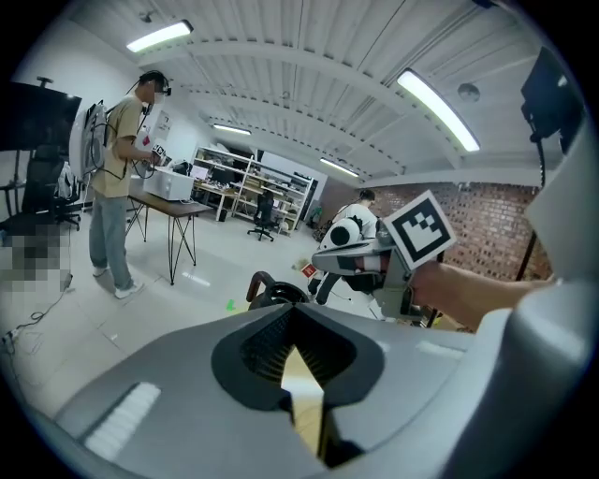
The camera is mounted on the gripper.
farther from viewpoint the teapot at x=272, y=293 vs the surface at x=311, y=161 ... the surface at x=311, y=161
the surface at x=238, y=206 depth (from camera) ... 4.22 m
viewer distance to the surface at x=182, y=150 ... 2.87 m
